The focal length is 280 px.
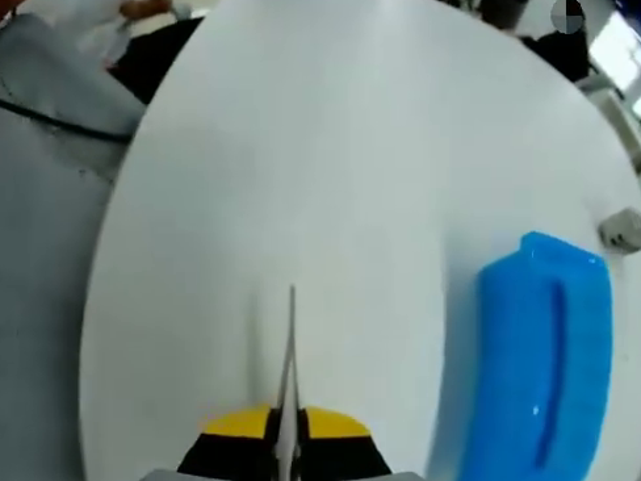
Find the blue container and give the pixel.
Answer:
(539, 376)

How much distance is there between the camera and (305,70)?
0.212 meters

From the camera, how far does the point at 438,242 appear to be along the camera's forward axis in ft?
0.549

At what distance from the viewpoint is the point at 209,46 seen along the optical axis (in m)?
0.219

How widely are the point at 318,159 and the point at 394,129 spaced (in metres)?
0.070

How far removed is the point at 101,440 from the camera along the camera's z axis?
0.307ft

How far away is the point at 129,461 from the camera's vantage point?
0.305 feet

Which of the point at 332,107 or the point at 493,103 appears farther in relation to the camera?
the point at 493,103

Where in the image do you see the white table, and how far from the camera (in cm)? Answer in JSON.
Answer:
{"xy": [306, 133], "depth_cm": 18.3}

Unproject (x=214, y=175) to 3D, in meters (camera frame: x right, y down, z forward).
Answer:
(-0.065, -0.042, 0.163)

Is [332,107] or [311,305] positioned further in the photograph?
[332,107]

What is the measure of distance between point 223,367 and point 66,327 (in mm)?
110

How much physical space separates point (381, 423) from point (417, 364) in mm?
38

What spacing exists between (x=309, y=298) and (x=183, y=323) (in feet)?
0.228

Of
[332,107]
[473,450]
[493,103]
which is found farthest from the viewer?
[493,103]

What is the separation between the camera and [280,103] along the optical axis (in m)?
0.192

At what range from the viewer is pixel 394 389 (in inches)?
5.23

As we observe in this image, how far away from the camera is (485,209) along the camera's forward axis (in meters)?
0.184

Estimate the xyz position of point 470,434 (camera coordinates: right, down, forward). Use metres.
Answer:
(0.098, 0.113, 0.121)
